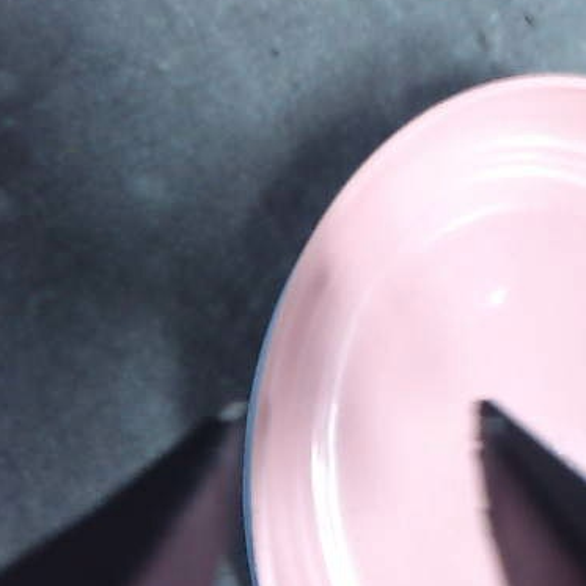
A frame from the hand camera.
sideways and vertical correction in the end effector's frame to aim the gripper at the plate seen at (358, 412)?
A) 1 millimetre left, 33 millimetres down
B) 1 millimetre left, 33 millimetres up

A

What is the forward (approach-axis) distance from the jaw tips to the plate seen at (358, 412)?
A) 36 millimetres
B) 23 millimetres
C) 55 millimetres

C

